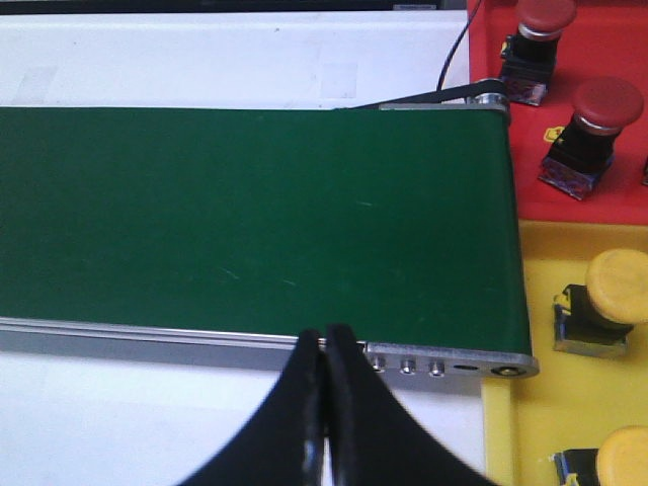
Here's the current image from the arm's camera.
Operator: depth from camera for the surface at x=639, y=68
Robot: 399 millimeters
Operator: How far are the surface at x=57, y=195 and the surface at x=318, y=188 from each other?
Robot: 159 millimeters
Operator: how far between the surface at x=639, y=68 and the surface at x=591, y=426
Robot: 286 millimeters
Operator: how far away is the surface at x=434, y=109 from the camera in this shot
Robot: 307 millimeters
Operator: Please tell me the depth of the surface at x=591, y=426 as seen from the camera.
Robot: 276 millimeters
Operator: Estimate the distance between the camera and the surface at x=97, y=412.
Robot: 309 millimeters
